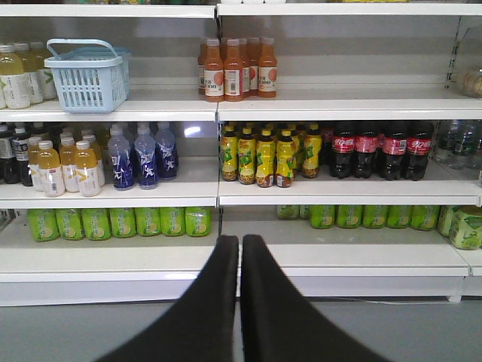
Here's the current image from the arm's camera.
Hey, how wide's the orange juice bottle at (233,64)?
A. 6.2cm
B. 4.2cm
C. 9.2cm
A.
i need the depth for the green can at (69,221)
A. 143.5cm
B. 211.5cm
A.
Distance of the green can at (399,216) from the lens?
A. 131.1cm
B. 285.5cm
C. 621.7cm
A.
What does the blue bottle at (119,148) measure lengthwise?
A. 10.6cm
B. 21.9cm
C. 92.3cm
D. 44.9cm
B.
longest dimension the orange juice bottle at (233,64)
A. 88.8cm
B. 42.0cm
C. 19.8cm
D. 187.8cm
C.
